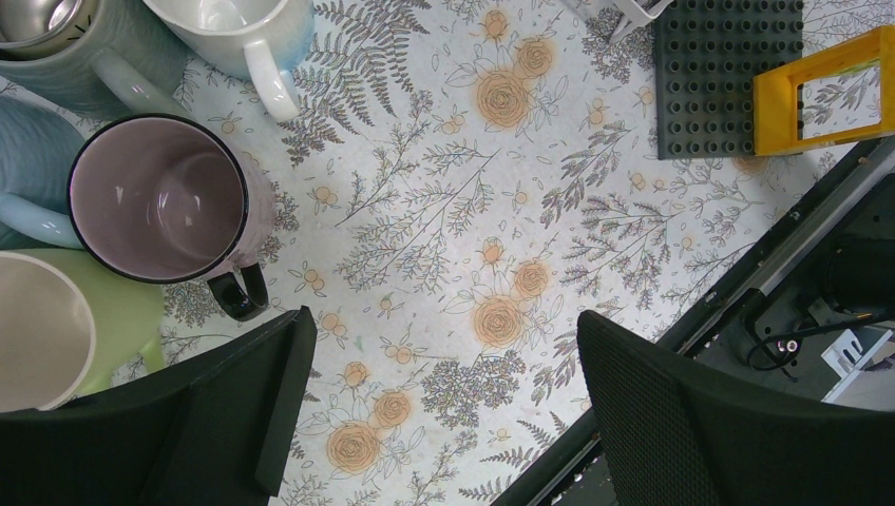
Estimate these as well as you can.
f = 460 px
Suppose the image is rotated 180 degrees. Which of the green mug at pixel x=97, y=306 or the pink mug at pixel x=169, y=195 would end up nearer the bottom edge?
The pink mug.
Judged from the camera's view, is the sentence 'the pink mug at pixel x=169, y=195 is not on the gripper's right' false or true?
True.
Where should a text box go to avoid covering the pink mug at pixel x=169, y=195, right or left?
Right.
